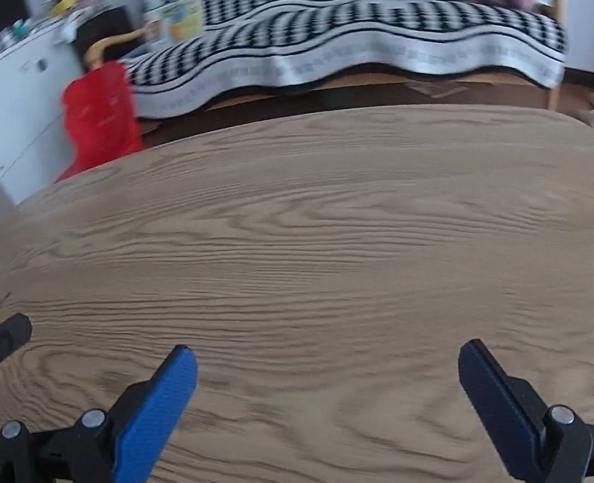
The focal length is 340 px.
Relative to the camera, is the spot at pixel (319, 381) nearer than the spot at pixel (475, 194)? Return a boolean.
True
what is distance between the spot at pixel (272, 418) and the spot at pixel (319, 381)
1.5 inches
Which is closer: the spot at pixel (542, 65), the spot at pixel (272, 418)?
The spot at pixel (272, 418)
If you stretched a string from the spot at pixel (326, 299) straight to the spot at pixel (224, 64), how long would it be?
35.4 inches
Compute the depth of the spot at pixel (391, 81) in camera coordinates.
34.0 inches
